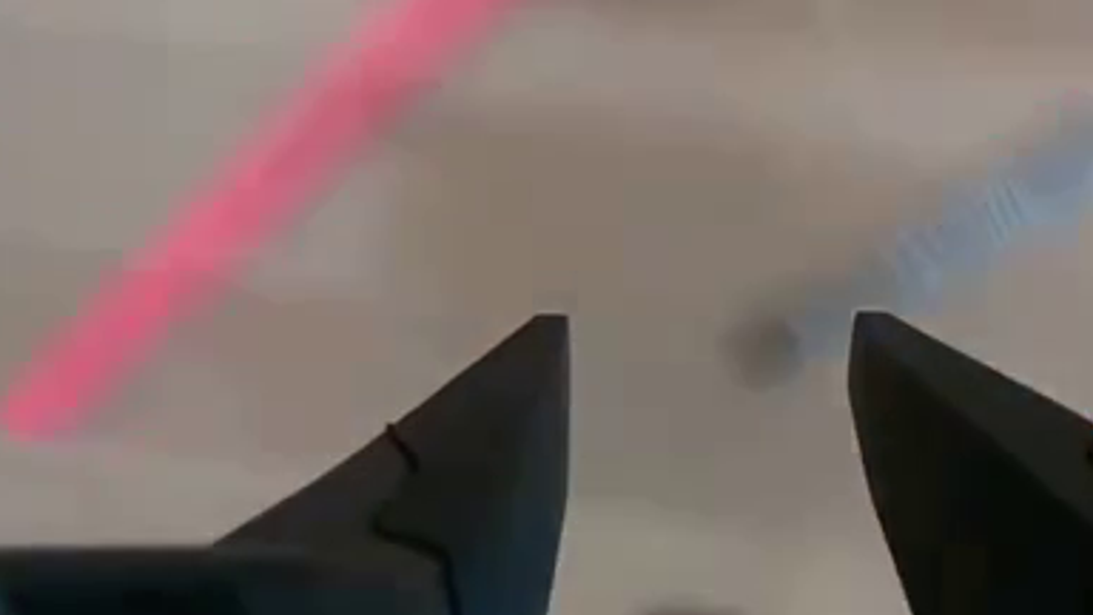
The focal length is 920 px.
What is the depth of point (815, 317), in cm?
20.0
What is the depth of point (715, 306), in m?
0.200
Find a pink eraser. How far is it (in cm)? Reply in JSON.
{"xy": [425, 29], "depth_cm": 18.2}
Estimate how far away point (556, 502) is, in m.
0.094
